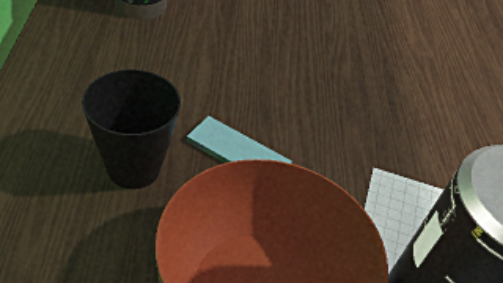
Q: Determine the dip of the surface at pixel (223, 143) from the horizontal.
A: 0 degrees
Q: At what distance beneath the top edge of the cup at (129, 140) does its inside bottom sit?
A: 5.7 cm
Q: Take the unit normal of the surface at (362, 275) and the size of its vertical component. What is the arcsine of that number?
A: 22 degrees
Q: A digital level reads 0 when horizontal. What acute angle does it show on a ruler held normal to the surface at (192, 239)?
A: 40 degrees
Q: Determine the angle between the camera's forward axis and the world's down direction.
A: 45 degrees
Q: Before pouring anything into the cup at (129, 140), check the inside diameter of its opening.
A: 5.7 cm
